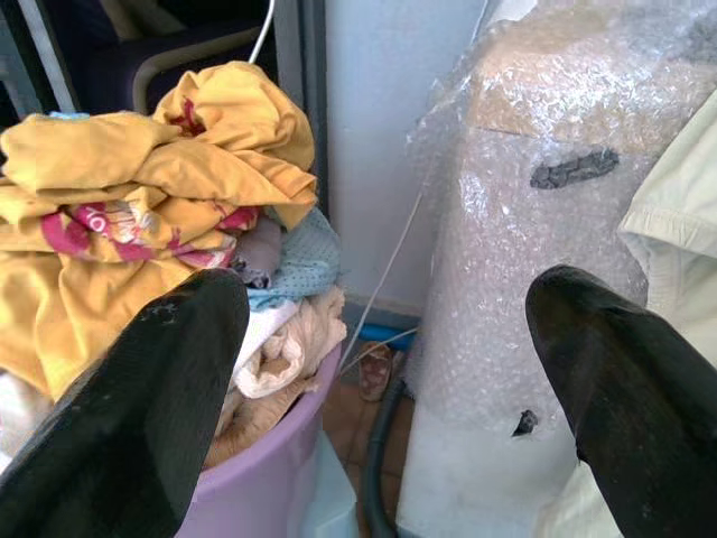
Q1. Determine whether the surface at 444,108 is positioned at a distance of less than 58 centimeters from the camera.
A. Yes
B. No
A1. A

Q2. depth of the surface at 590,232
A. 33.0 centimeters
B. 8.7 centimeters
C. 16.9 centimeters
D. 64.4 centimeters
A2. A

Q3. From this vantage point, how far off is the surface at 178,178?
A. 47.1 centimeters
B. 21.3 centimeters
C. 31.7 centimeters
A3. C

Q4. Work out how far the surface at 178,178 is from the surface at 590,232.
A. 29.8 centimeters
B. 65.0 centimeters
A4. A

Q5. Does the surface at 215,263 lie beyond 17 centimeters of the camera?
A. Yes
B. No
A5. A

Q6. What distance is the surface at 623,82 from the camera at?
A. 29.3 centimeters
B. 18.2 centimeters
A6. A

